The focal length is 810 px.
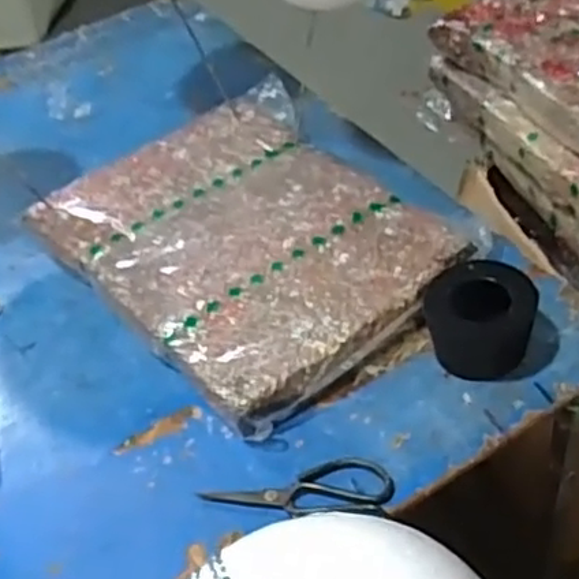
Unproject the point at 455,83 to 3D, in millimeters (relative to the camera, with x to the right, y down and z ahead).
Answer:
(247, -297, 1229)

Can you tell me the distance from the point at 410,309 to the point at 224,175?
359 mm

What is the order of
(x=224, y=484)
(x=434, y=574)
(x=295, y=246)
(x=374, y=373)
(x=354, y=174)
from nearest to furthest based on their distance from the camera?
(x=434, y=574), (x=224, y=484), (x=374, y=373), (x=295, y=246), (x=354, y=174)

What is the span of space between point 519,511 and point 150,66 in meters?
1.004

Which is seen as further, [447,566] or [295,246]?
[295,246]

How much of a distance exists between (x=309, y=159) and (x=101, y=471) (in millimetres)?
511

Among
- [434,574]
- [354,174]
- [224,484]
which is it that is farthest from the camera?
[354,174]

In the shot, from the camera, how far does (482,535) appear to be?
1397mm

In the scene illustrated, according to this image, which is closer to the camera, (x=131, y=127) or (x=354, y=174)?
(x=354, y=174)

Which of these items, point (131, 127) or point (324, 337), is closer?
point (324, 337)

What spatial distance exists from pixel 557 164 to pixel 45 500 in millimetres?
727

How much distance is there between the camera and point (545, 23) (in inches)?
45.72

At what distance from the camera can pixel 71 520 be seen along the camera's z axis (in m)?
0.821

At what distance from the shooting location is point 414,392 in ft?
2.850

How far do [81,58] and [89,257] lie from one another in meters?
0.694

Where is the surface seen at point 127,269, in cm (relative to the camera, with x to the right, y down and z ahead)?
(-19.1, -1.9, 103.1)

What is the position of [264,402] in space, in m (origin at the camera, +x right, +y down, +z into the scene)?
(-0.025, 0.116, 0.833)

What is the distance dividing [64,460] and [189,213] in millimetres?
362

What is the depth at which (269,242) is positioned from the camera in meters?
1.013

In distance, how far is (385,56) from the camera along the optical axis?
2658mm

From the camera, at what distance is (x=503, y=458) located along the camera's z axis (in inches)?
53.46

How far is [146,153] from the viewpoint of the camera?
1223 millimetres

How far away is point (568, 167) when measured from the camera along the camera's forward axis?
1025 mm
